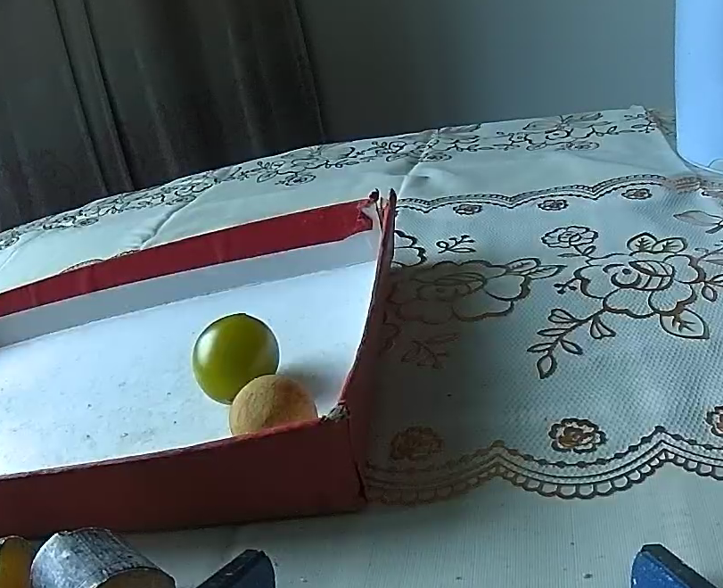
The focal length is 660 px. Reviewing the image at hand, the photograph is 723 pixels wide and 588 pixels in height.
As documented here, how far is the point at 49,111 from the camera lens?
3.095 ft

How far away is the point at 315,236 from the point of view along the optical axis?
0.356 m

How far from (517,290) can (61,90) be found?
0.917 meters

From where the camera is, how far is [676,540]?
0.153 meters

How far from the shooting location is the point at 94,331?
367mm

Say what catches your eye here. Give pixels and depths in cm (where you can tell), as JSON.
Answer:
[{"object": "tray", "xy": [103, 484], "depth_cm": 19.0}, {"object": "lace mat", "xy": [682, 342]}]

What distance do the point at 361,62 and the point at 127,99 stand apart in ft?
1.587

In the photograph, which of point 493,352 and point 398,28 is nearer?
point 493,352

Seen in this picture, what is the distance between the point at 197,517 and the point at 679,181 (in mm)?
351

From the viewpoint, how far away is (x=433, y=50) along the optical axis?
120.6 cm

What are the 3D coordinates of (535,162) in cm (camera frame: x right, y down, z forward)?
(12.7, -10.1, 48.4)

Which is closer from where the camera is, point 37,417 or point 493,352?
point 493,352

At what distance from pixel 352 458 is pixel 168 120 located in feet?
3.432

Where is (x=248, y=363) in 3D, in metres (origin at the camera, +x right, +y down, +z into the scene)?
(-0.043, 0.026, 0.251)

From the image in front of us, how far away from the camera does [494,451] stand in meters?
0.205

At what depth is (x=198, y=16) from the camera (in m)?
1.222

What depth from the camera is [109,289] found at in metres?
0.377

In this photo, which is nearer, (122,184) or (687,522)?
(687,522)
